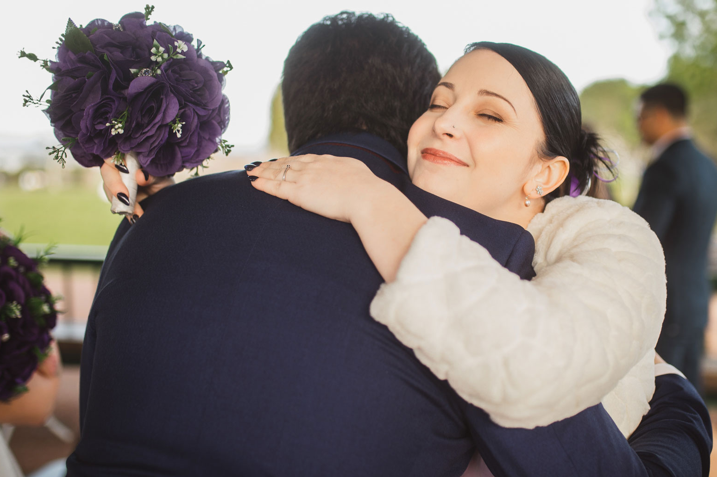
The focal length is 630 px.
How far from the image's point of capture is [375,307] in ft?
3.84

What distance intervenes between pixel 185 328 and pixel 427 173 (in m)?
0.79

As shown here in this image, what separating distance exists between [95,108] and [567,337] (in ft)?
4.29

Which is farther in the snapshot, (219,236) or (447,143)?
(447,143)

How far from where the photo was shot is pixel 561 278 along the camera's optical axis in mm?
1254

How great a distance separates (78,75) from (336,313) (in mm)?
1018

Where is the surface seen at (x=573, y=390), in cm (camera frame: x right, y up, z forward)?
(39, -27, 112)

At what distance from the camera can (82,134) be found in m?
1.69

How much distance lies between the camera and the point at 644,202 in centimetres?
463

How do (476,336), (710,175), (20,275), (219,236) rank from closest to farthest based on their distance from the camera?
1. (476,336)
2. (219,236)
3. (20,275)
4. (710,175)

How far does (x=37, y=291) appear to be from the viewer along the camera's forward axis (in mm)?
2315

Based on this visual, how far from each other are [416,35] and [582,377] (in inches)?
50.4

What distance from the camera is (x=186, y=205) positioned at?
1409mm

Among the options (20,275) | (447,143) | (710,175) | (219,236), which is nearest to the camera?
(219,236)

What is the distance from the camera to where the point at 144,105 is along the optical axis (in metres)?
1.67

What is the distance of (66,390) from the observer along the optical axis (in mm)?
6445

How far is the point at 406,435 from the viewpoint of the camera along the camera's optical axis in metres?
1.22

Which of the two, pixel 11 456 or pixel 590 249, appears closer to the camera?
pixel 590 249

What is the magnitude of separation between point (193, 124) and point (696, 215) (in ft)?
13.1

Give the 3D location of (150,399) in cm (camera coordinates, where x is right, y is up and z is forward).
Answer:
(-40, -31, 124)

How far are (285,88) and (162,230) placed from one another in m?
0.77

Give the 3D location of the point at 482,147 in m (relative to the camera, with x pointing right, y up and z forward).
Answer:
(0.34, 0.25, 1.71)
